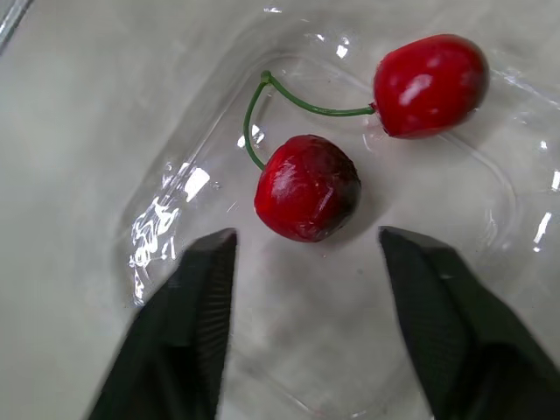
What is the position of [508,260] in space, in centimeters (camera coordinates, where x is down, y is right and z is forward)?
(1.6, 7.2, 10.6)

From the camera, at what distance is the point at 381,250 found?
0.11m

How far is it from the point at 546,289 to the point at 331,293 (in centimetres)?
6.6

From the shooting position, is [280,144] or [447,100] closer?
[447,100]

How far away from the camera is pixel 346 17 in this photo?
120 mm

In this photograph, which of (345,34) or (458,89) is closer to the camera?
(458,89)

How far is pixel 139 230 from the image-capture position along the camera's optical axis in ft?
0.44

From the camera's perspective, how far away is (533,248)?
0.10m

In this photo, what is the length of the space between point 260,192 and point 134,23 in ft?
0.31

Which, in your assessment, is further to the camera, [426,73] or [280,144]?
[280,144]

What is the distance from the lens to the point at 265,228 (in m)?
0.12

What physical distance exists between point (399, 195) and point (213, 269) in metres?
0.07

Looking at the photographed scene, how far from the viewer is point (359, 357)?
112 mm

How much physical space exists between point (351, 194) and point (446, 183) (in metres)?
0.04

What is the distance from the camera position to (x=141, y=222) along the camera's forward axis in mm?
134

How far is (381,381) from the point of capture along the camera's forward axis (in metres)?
0.11

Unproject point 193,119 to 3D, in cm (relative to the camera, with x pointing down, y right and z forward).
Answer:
(-3.5, -3.3, 13.0)

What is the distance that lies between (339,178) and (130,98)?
0.09 metres

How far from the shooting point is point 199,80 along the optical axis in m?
0.13

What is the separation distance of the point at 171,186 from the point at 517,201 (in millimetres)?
120

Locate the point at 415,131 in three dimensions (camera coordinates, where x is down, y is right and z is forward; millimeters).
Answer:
(-23, 40, 100)
